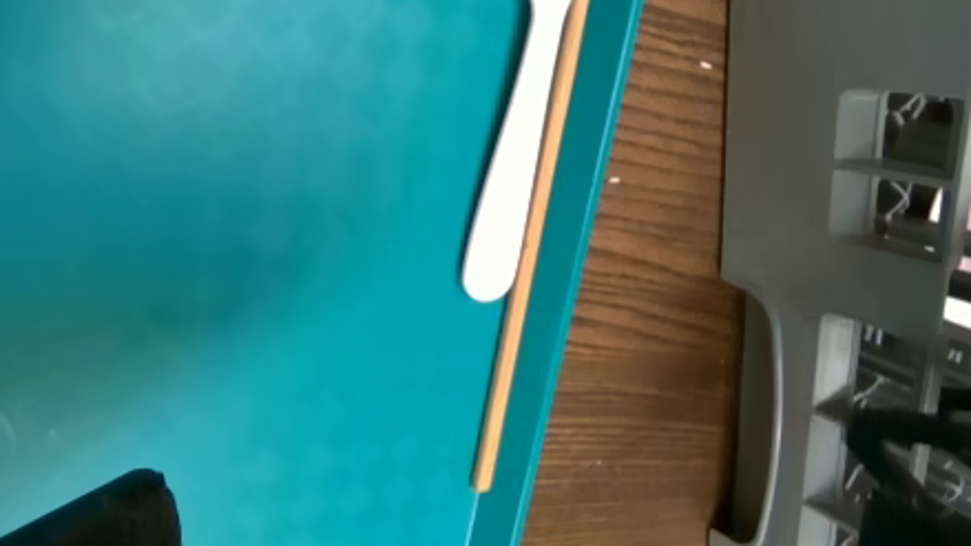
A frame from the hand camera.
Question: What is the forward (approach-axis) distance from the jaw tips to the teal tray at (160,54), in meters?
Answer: 0.123

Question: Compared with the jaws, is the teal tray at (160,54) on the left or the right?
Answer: left

